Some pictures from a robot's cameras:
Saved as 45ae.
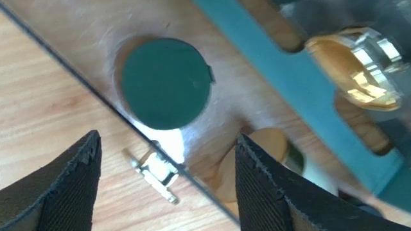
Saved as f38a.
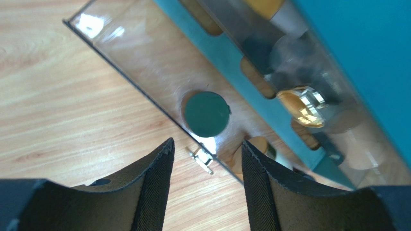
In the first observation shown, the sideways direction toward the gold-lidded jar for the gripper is right.
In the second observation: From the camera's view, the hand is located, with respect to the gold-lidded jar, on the left.
